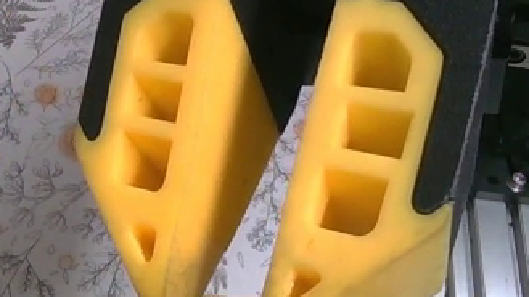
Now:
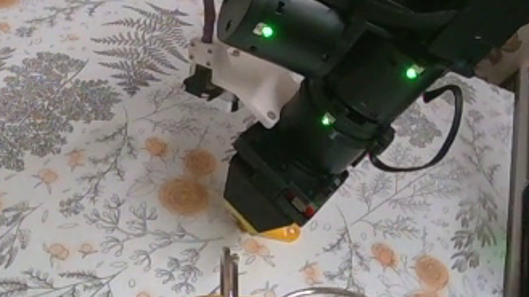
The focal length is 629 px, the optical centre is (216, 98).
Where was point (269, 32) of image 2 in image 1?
moved
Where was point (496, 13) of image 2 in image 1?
moved
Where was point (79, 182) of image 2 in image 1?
out of view
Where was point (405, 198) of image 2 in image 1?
hidden
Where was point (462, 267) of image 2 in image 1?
hidden
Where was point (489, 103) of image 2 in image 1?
out of view
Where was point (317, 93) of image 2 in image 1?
moved
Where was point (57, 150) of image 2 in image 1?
out of view
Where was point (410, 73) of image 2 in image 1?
moved
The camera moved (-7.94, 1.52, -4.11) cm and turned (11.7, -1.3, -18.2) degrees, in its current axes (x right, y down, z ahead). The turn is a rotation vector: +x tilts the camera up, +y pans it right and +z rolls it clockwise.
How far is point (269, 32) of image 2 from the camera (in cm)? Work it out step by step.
Same point in image 1: it moved, so can't triangulate
Depth by eye: about 32.0 cm
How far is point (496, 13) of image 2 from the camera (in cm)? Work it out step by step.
Same point in image 1: it moved, so can't triangulate
Depth by eye: about 29.4 cm
